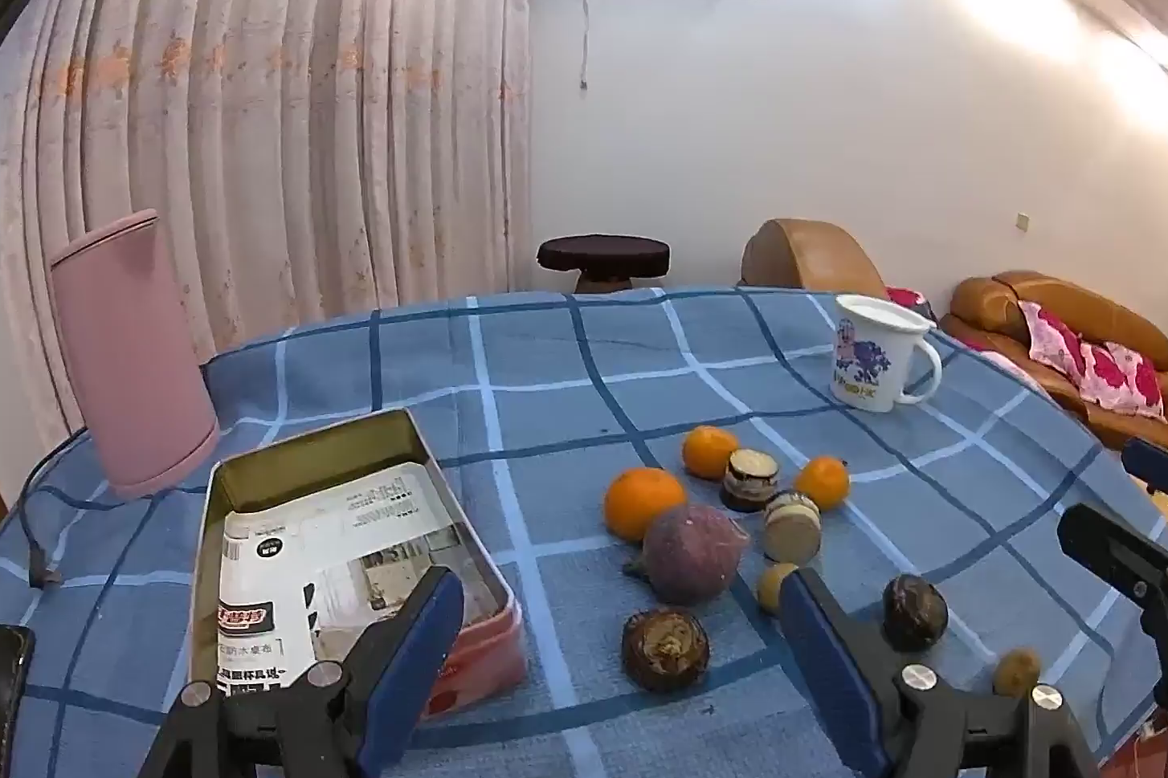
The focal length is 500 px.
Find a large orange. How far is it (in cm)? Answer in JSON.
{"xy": [637, 496], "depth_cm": 27.0}
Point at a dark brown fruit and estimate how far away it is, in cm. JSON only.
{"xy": [663, 645], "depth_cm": 19.6}
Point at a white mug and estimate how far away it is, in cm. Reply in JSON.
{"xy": [878, 336], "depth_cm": 40.1}
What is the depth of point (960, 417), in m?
0.410
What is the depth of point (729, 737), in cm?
17.6
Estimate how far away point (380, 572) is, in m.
0.246
